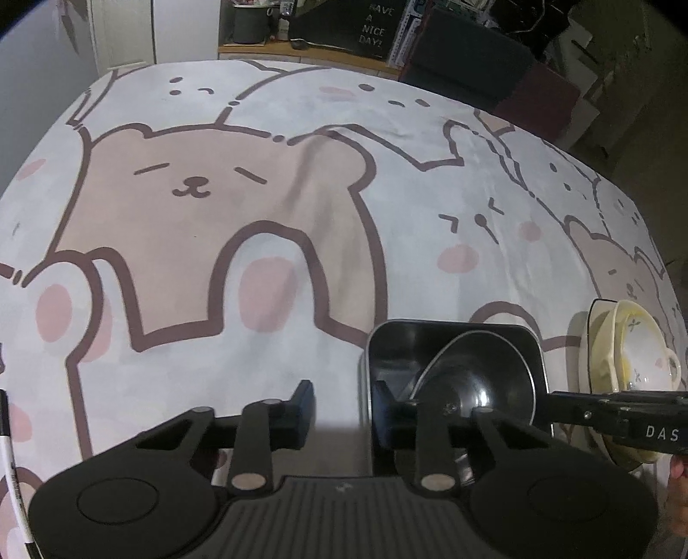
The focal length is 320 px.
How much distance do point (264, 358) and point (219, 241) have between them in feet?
0.332

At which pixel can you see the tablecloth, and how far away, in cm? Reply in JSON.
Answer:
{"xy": [258, 215], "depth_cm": 25.2}

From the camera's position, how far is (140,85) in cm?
30.5

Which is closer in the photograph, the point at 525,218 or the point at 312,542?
the point at 312,542

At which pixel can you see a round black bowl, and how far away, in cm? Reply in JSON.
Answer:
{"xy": [477, 379], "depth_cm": 19.0}

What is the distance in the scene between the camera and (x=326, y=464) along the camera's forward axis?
0.190m

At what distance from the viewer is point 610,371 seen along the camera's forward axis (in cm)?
20.3

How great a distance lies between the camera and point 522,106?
1431 millimetres

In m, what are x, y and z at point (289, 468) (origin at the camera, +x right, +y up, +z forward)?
(-0.034, -0.097, 0.184)

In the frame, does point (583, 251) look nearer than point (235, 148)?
No

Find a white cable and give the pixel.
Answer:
(13,473)

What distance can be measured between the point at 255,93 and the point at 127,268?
0.280 meters

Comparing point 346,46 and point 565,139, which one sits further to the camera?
point 565,139

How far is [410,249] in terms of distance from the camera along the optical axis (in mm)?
273

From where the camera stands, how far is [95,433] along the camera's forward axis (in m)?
0.157

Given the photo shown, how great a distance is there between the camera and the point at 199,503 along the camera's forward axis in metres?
0.051

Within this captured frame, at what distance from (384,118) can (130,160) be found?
30.7cm

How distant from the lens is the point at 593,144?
205.1cm

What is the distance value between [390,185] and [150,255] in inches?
9.07

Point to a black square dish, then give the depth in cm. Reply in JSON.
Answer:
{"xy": [396, 344], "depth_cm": 18.6}

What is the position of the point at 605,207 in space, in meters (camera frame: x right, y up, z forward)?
(0.517, 0.211, 0.452)
